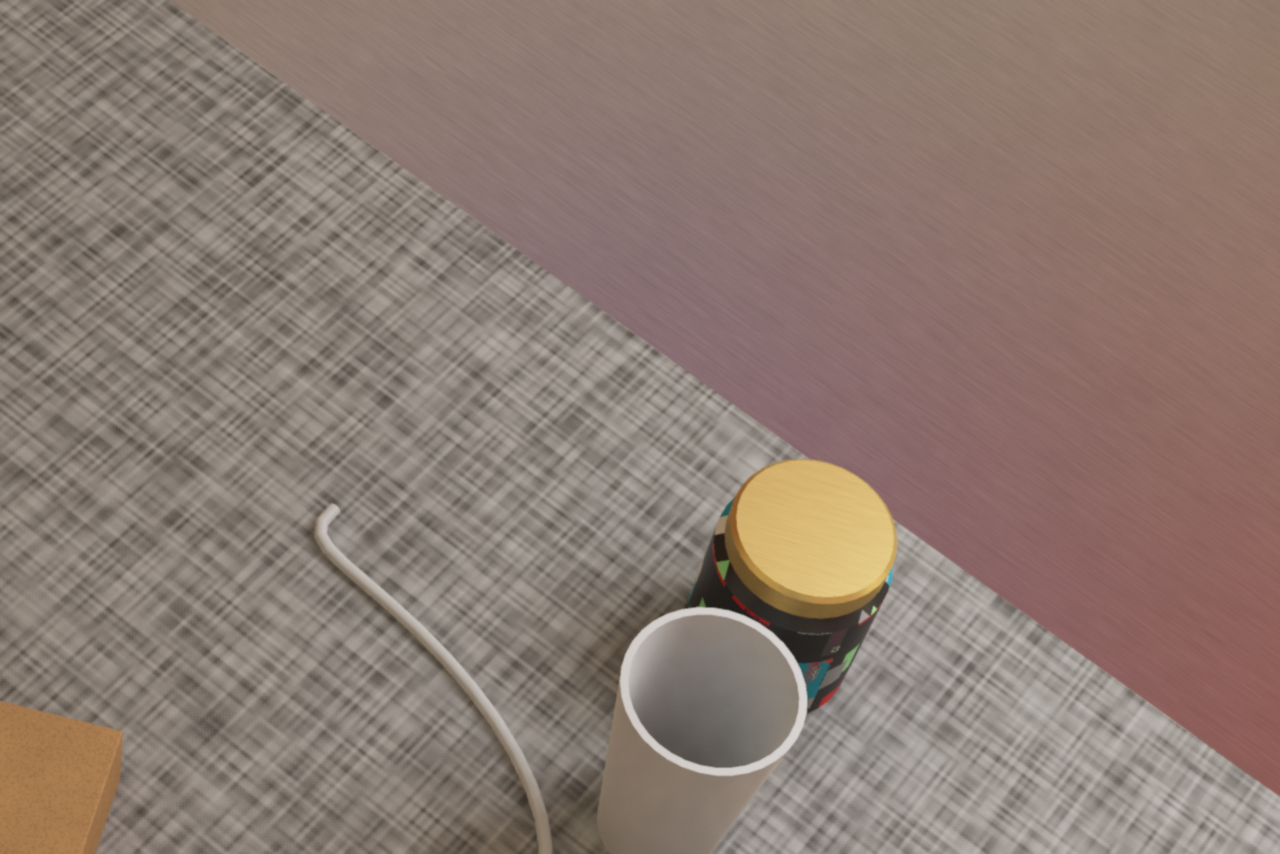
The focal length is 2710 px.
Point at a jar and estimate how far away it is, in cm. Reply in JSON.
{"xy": [803, 564], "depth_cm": 106.1}
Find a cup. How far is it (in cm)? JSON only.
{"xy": [703, 717], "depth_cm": 107.2}
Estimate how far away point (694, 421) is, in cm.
121.2
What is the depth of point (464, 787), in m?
1.09
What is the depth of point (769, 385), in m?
2.34
